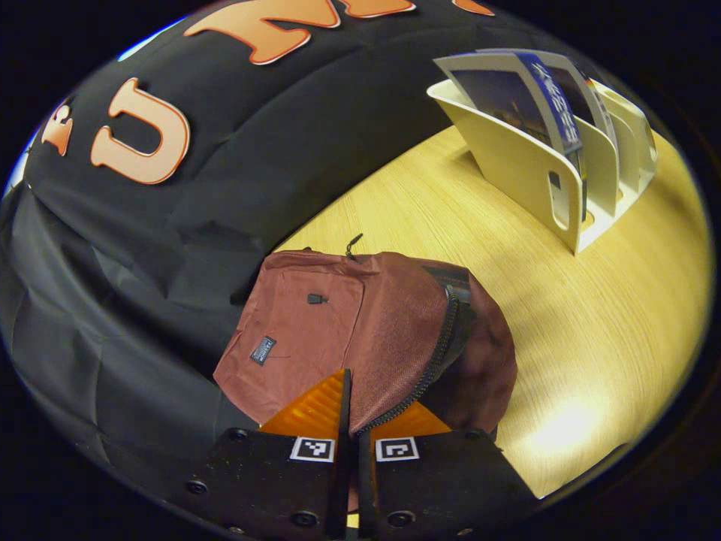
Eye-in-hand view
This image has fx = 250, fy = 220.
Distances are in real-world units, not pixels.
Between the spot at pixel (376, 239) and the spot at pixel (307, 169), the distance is 0.245 m.
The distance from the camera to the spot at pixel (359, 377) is 0.113 m.
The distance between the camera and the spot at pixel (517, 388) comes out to 0.179 m.
